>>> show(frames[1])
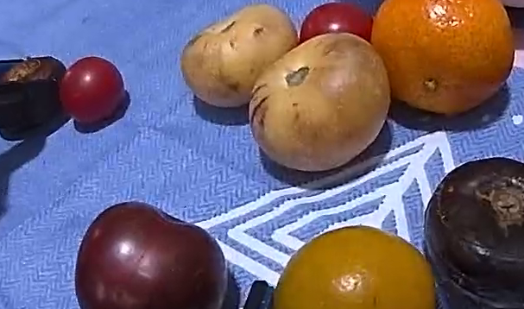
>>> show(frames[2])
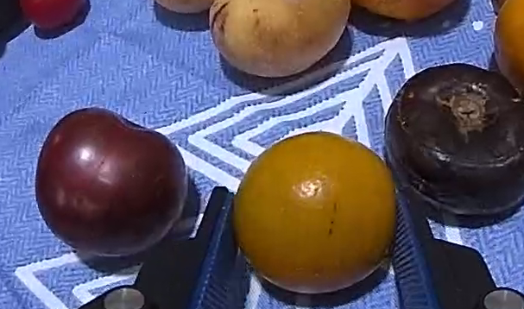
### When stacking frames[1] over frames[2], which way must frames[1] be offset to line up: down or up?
up

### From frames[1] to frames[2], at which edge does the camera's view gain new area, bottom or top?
bottom

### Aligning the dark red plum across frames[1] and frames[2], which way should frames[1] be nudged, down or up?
up

